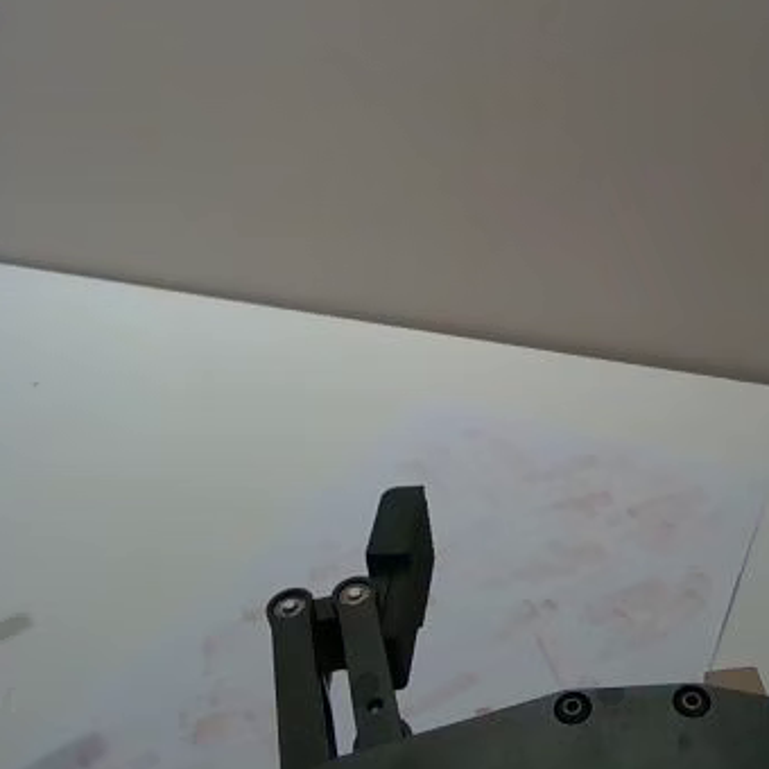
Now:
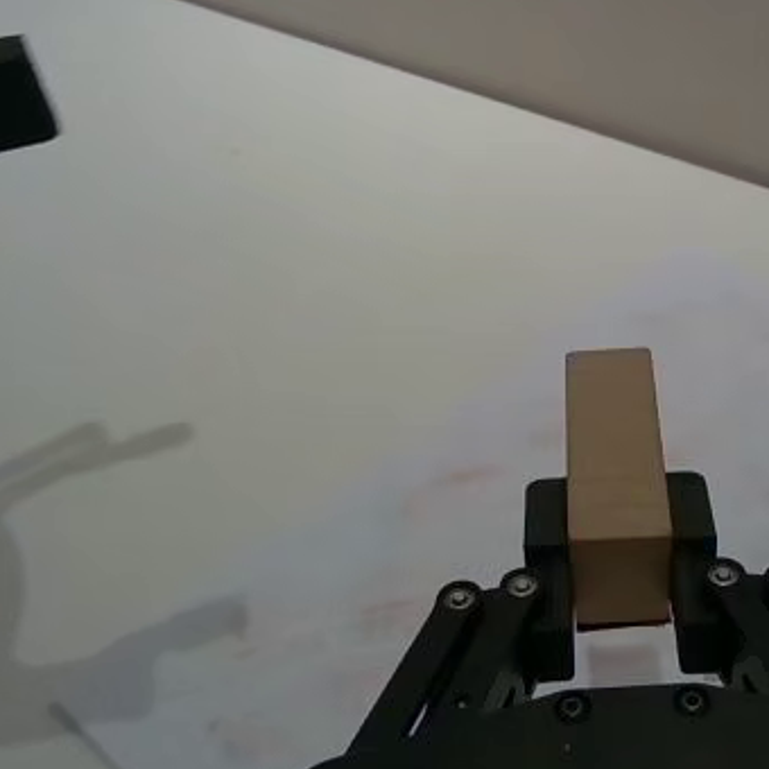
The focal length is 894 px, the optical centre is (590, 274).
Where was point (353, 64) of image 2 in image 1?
[139, 293]
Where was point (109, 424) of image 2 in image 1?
out of view
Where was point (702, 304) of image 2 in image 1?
[461, 444]
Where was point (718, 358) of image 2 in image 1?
[476, 482]
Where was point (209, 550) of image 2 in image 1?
[58, 707]
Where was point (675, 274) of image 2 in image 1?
[437, 425]
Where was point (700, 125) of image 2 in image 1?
[447, 305]
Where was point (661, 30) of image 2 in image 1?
[404, 234]
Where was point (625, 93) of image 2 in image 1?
[383, 287]
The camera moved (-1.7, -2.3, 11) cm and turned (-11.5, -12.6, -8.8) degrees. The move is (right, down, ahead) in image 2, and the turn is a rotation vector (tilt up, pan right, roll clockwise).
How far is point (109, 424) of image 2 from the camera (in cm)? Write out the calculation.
Match in image 1: out of view, so can't triangulate
Depth ~ 31.5 cm
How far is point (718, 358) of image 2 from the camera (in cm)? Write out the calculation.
Match in image 1: (476, 482)
Lens distortion: small
Without the rotation = (476, 482) rotated by (11.5, 12.6, 8.8) degrees = (658, 294)
Shift in y = 294 - 358 = -64 px
Pixels from centre = 294 - 274 = 20 px
Depth = (focal length * move down - pixels from centre * move ahead) / shift = (894 * (-2.3) - 20 * 11) / (-64) = (-2056.2 - 220) / (-64) = -2276.2 / (-64) = 35.6 cm
